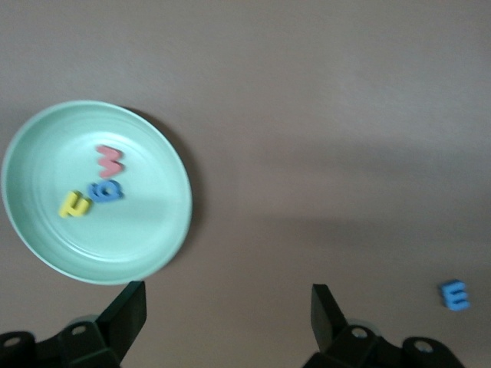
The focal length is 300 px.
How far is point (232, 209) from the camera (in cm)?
34.2
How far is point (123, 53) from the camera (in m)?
0.31
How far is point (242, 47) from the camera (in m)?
0.31
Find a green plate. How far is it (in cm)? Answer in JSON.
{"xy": [126, 237], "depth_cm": 34.4}
